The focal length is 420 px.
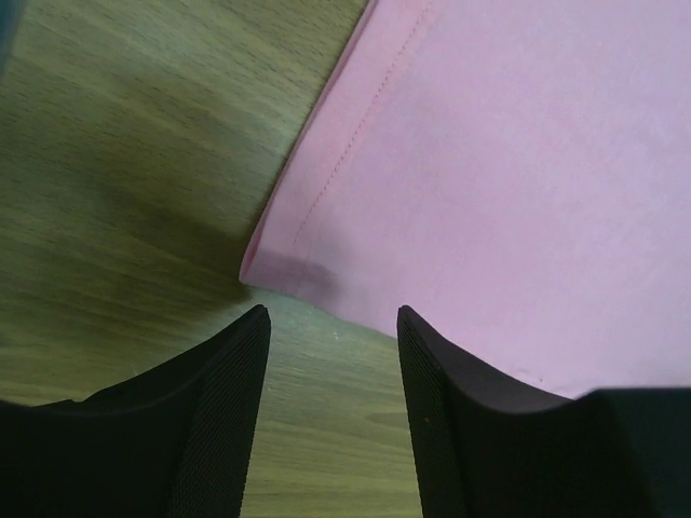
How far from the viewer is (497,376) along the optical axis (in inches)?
3.40

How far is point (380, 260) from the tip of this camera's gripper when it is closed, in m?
0.041

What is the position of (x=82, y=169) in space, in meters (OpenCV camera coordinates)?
(-0.080, -0.029, 0.125)

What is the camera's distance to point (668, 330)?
30.6 cm

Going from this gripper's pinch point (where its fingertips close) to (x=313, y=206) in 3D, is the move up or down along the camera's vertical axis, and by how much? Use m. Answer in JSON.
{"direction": "up", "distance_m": 0.038}

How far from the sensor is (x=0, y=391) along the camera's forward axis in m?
0.136

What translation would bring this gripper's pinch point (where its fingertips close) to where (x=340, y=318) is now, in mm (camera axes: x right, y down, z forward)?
(2, 7, 33)

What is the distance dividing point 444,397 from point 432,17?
14.0 centimetres

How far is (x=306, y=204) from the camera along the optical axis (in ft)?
0.522

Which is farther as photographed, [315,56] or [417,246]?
[417,246]

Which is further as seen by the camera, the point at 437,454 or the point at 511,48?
the point at 511,48

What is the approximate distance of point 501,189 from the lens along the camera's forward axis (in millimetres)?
196

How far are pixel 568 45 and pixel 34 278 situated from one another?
0.740 ft

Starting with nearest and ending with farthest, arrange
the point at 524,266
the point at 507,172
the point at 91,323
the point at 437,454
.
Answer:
the point at 437,454 → the point at 91,323 → the point at 507,172 → the point at 524,266

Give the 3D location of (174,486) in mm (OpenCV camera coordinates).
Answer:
(-29, 36, 69)

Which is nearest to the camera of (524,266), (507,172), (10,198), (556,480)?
(556,480)

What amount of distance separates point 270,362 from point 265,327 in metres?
0.041

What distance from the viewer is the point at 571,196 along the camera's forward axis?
0.710 ft

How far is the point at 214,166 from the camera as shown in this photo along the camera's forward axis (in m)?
0.141

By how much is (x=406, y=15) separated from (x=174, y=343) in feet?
0.479

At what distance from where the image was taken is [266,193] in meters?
0.151

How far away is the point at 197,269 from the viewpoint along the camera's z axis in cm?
15.0

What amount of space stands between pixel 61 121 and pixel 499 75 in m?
0.160

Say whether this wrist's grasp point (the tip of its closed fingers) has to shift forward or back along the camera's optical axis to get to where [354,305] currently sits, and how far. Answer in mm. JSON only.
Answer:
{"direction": "forward", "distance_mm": 34}

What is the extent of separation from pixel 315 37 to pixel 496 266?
0.134 m

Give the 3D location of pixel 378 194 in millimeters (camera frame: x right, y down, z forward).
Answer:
(12, -28, 170)

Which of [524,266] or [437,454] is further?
[524,266]
